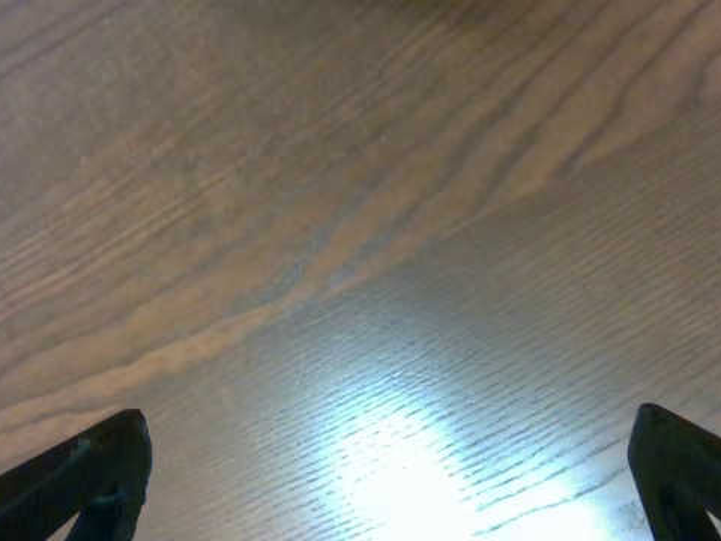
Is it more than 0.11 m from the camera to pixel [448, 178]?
Yes
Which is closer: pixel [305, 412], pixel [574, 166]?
Pixel [574, 166]
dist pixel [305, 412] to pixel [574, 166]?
0.200 m
